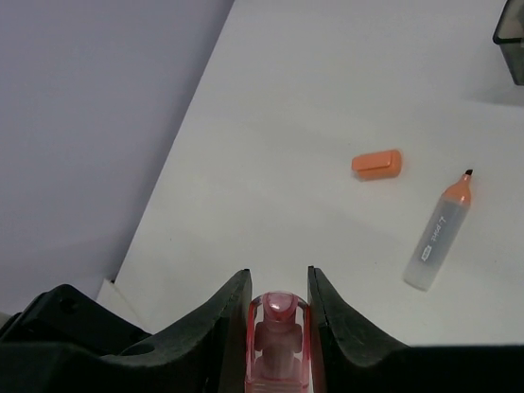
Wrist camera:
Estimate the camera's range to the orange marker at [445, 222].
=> roughly 29.7 cm
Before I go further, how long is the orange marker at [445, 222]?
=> roughly 10.4 cm
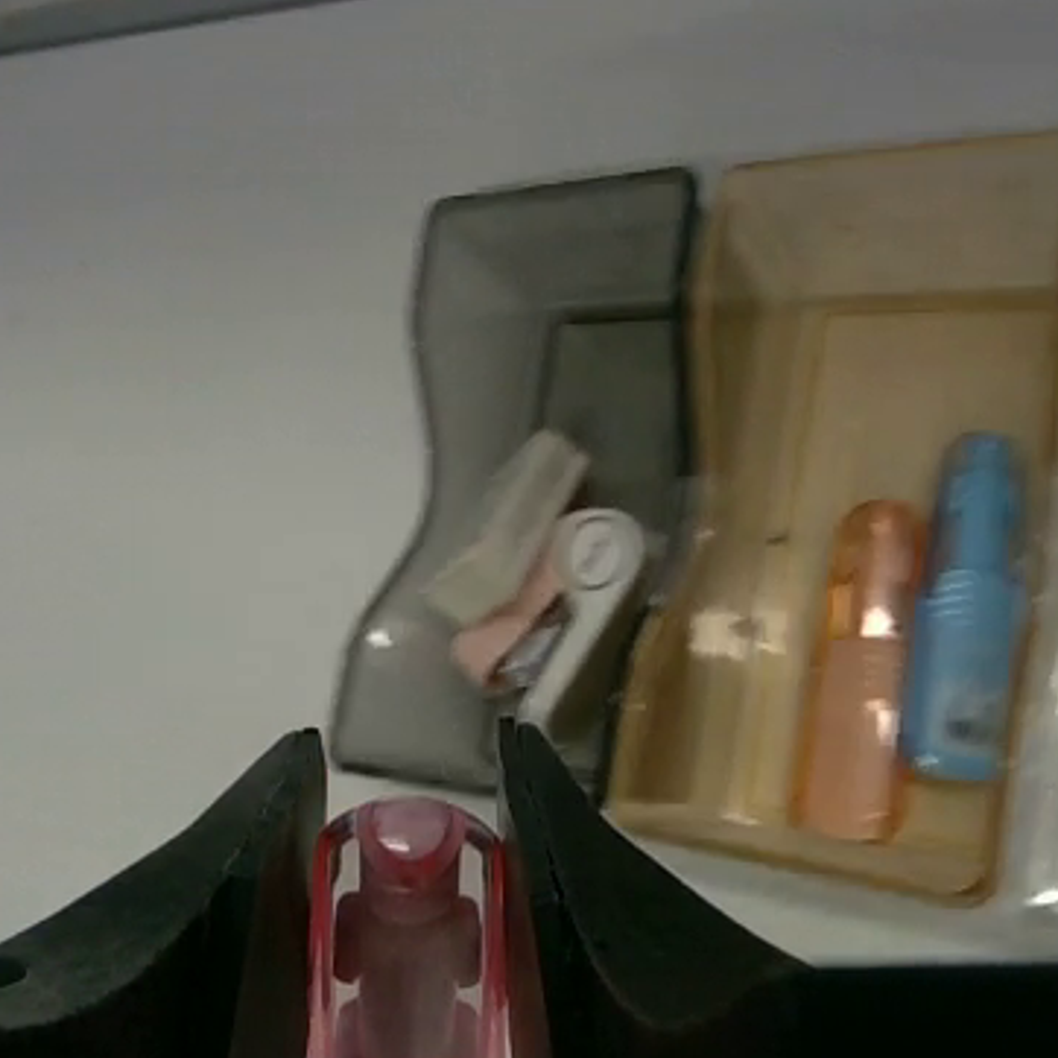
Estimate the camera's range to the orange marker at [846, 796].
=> roughly 27.8 cm
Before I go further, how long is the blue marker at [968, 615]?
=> roughly 8.4 cm
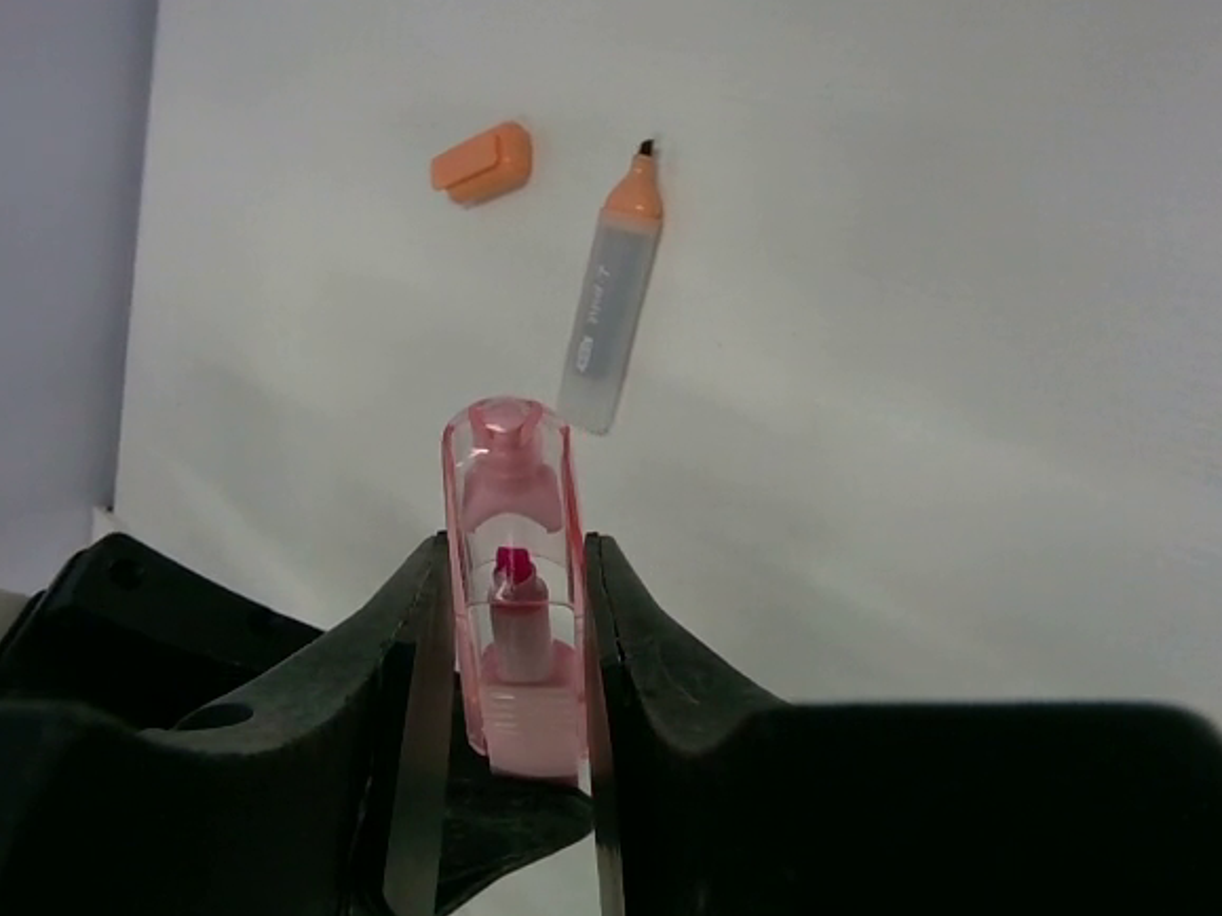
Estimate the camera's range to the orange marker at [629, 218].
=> roughly 28.5 cm
